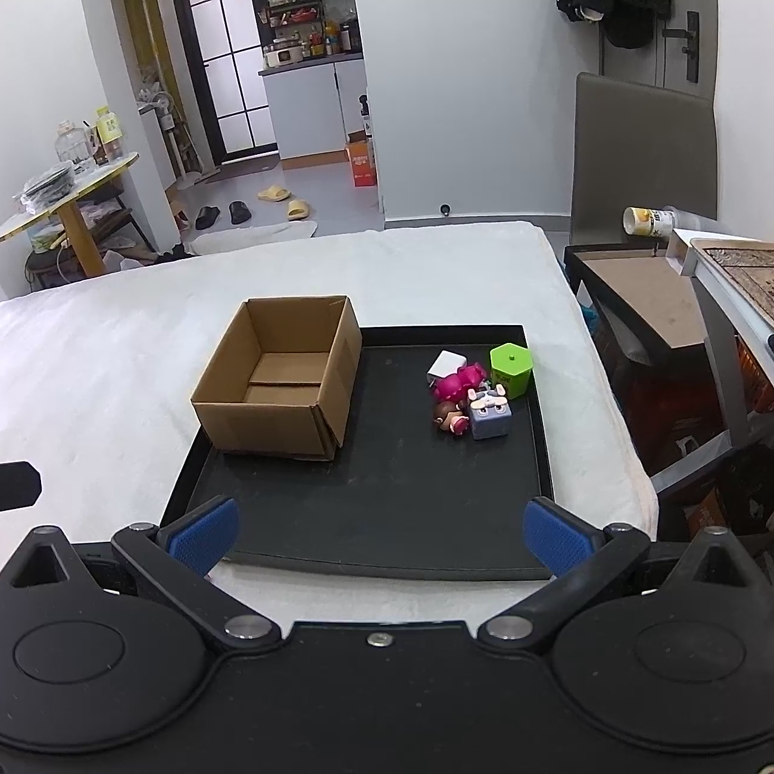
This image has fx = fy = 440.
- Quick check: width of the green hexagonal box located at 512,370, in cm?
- My estimate is 5.1 cm.
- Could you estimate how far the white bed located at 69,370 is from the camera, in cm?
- 72.1 cm, roughly.
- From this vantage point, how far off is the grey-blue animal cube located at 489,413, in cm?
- Roughly 47.5 cm from the viewpoint.
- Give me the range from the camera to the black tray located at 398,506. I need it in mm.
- 452 mm or so.
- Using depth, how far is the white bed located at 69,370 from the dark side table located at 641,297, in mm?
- It comes to 1086 mm.
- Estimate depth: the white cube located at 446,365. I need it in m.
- About 0.560 m from the camera.
